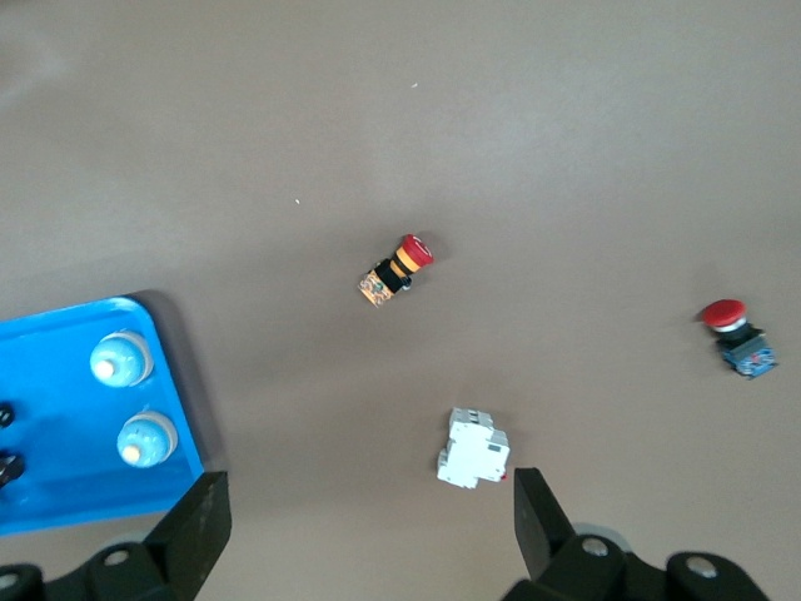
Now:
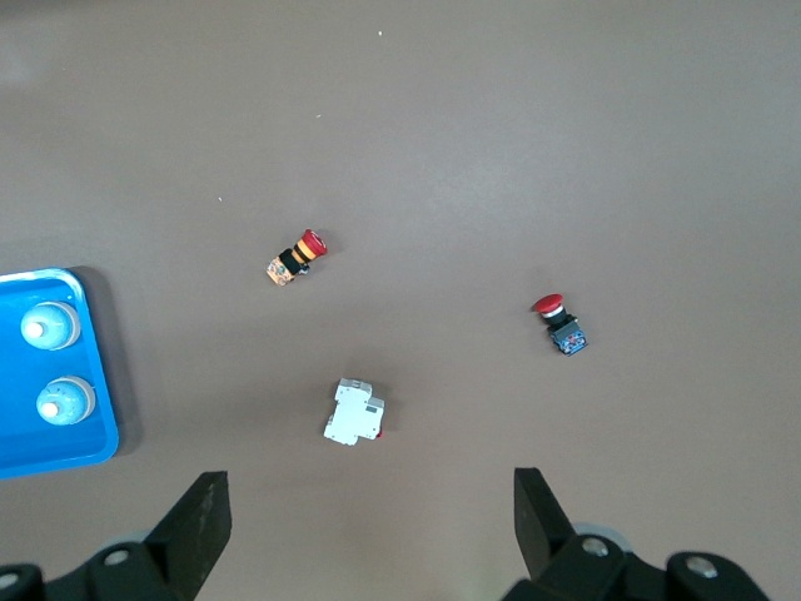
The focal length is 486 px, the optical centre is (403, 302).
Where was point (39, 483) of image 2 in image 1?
[129, 521]
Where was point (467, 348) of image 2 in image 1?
[610, 369]
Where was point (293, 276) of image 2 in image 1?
[393, 293]
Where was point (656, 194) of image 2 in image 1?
out of view
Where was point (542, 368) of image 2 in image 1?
[707, 391]
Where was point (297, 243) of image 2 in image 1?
[395, 252]
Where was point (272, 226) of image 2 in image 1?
[362, 230]
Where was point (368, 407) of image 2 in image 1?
[490, 446]
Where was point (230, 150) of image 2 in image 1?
[306, 140]
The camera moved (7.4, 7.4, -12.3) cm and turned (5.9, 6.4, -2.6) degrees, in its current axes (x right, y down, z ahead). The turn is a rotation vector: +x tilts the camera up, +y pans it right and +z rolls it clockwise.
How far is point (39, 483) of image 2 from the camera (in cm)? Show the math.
Same point in image 1: (129, 521)
Lens distortion: small
Without the rotation = (129, 521) rotated by (-5.9, -6.4, 2.6) degrees = (21, 589)
Disparity in y = 589 - 483 = 106 px
Pixels from centre = 589 - 302 = 287 px
Depth = (focal length * move down - pixels from centre * move ahead) / disparity = (486 * 7.4 - 287 * (-12.3)) / 106 = (3596.4 - (-3530.1)) / 106 = 7126.5 / 106 = 67.2 cm
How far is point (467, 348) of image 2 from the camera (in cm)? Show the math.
Same point in image 1: (610, 369)
Lens distortion: small
Without the rotation = (610, 369) rotated by (-5.9, -6.4, 2.6) degrees = (548, 425)
Disparity in x = 548 - 467 = 81 px
Pixels from centre = 548 - 403 = 145 px
Depth = (focal length * move right - pixels from centre * move ahead) / disparity = (486 * 7.4 - 145 * (-12.3)) / 81 = (3596.4 - (-1783.5)) / 81 = 5379.9 / 81 = 66.4 cm
